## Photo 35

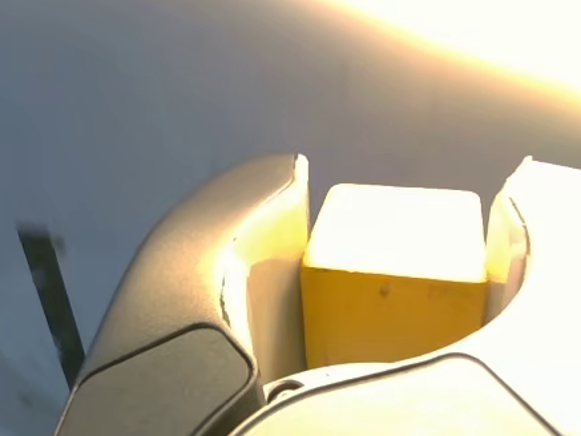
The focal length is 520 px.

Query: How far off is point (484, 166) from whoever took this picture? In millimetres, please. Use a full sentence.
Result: The camera is separated from point (484, 166) by 224 mm.
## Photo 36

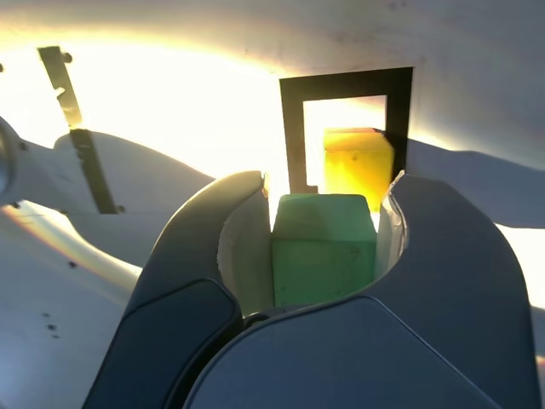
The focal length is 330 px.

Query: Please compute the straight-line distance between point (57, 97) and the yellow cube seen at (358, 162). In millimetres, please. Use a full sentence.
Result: Measured point to point, point (57, 97) and the yellow cube seen at (358, 162) are 257 mm apart.
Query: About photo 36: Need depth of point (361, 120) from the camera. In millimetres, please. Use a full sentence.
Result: Point (361, 120) sits 257 mm from the camera.
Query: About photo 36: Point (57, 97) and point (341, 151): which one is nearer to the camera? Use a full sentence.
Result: Between point (57, 97) and point (341, 151), the one closer to the camera is point (341, 151).
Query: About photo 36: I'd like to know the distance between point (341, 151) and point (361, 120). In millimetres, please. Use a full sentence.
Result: A straight line from point (341, 151) to point (361, 120) would be 82 mm long.
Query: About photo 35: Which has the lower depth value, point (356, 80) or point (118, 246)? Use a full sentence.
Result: Comparing point (356, 80) with point (118, 246), the nearer to the camera is point (356, 80).
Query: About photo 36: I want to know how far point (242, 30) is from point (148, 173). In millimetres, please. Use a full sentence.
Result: Between point (242, 30) and point (148, 173), the distance is 146 mm.
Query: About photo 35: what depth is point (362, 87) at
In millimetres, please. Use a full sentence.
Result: The depth of point (362, 87) is 218 mm.
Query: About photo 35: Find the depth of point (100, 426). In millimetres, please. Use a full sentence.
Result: From where the picture was taken, point (100, 426) is about 65 mm away.
